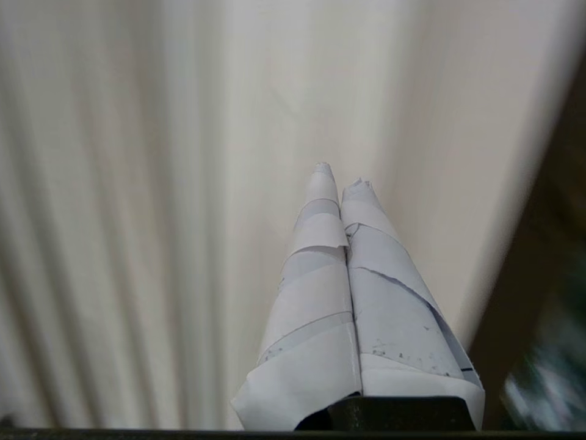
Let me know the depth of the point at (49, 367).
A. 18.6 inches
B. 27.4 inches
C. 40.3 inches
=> B
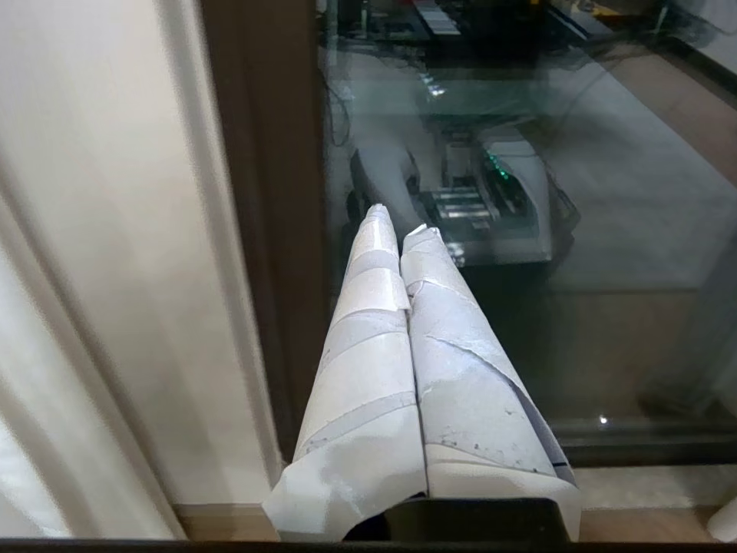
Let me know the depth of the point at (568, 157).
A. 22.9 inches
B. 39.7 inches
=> A
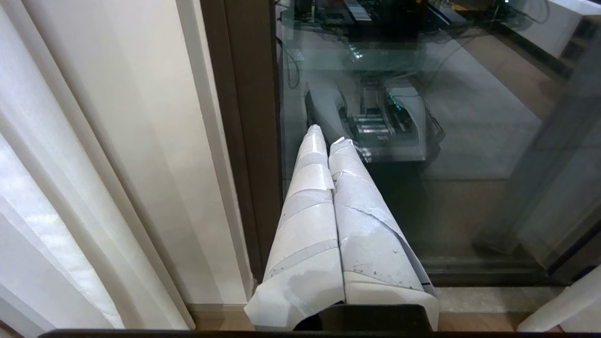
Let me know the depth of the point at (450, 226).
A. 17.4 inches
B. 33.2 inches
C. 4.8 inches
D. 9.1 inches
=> B
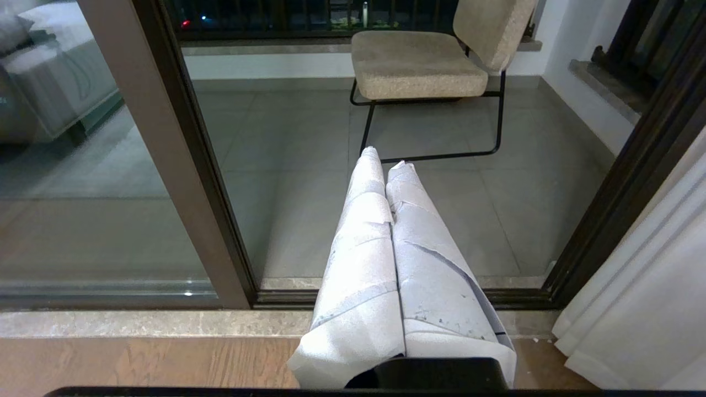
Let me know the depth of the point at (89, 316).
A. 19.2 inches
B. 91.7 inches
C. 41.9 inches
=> C
